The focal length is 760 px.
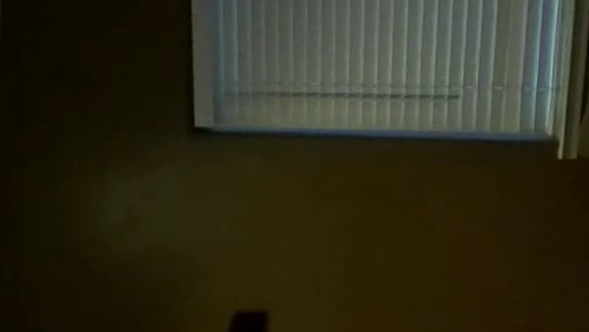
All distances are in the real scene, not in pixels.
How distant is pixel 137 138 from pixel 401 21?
95.3 cm

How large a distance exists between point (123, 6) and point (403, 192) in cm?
109.8

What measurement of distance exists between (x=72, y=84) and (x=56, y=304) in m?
0.766

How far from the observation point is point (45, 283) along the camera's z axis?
106.32 inches

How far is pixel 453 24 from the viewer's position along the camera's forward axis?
243.6cm

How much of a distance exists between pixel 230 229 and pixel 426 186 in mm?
675

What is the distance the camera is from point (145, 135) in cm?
261.1

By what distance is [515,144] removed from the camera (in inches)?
95.45

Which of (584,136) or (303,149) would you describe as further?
(303,149)

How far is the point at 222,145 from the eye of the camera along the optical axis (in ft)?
8.447

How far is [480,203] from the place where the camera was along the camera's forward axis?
245.3cm

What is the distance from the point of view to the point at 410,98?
8.126 feet

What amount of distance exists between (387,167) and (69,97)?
3.586 ft

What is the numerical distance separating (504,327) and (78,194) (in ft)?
4.963

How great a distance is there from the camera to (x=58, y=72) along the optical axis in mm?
2634

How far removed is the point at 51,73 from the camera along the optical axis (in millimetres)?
2637

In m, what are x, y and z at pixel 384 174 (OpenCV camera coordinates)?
(0.297, 0.029, 2.497)

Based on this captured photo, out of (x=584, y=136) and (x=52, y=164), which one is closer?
(x=584, y=136)

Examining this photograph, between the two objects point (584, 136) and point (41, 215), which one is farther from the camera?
point (41, 215)

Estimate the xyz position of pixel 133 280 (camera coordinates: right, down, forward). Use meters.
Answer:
(-0.559, 0.400, 2.657)

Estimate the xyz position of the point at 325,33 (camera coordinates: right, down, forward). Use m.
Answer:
(0.102, -0.419, 2.502)
